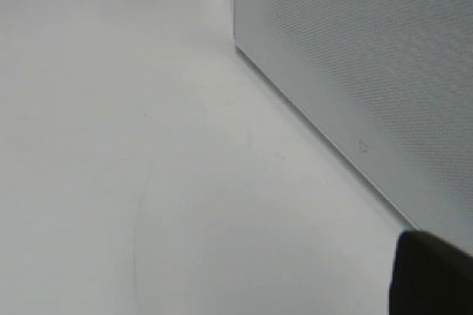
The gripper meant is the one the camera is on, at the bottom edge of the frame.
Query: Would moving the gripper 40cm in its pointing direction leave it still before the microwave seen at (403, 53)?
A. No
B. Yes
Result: A.
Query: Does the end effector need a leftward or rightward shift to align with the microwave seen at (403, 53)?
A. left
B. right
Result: B.
